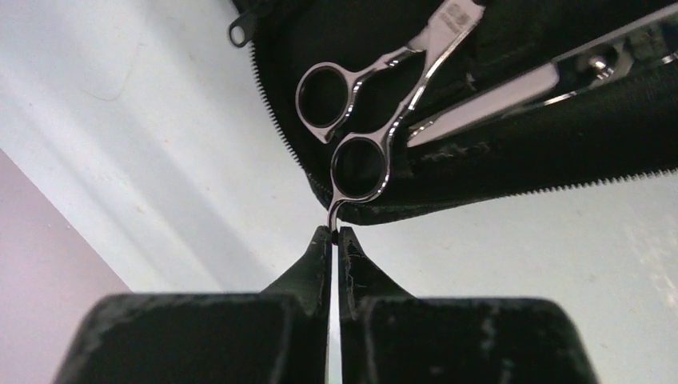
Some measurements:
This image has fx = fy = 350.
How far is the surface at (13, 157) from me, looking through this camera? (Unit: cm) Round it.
roughly 38 centimetres
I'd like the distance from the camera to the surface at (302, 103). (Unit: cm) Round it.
roughly 14 centimetres
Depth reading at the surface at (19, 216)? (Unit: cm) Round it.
roughly 43 centimetres
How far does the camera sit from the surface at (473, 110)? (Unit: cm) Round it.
roughly 11 centimetres
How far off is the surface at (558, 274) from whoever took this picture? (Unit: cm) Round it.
roughly 15 centimetres
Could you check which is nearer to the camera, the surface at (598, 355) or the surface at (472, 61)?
the surface at (472, 61)
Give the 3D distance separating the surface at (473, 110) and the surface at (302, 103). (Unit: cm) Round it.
roughly 7 centimetres
